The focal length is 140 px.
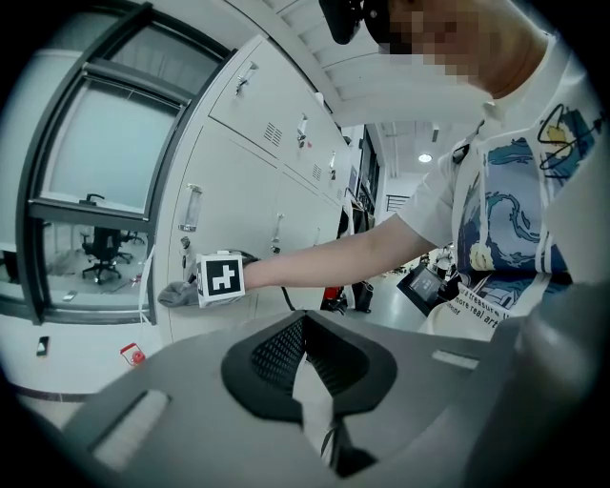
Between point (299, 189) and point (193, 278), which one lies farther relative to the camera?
point (299, 189)

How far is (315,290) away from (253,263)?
63.4 cm

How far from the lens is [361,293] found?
1.79 m

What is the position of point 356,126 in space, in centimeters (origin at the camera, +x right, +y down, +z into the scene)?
(89.3, -199.5, 200.4)

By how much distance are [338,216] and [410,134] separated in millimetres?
4885

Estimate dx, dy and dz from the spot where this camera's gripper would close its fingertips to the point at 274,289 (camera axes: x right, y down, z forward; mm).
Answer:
(-132, 136, 440)

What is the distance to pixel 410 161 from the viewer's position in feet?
13.84

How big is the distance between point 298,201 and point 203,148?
0.38 metres

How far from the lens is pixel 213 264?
0.19m

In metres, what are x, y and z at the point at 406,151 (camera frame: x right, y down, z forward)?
(3.498, -3.139, 3.864)

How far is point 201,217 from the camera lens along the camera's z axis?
0.30 metres

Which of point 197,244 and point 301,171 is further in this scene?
point 301,171

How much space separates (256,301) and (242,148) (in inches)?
19.76

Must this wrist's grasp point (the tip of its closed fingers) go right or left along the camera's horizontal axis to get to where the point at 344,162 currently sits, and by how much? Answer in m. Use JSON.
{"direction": "right", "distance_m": 0.250}

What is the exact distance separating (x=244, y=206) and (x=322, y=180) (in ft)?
1.47

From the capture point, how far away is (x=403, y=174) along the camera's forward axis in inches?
189.96

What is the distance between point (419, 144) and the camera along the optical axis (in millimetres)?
3344

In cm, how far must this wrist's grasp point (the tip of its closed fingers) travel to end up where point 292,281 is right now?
16.9

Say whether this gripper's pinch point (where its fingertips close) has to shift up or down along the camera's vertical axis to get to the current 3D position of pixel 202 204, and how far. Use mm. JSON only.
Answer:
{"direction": "up", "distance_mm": 144}

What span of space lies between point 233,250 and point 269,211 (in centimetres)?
17.1

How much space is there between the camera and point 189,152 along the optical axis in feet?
0.80

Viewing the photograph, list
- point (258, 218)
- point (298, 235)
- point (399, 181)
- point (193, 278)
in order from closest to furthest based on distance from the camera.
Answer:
point (193, 278) → point (258, 218) → point (298, 235) → point (399, 181)

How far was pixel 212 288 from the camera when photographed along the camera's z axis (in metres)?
0.18

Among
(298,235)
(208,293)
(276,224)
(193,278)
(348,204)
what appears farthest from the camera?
(348,204)

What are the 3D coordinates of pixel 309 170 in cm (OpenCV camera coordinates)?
(1.8, -31.1, 58.4)

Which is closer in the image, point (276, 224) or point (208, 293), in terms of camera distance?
point (208, 293)

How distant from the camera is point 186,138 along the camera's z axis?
0.23 m
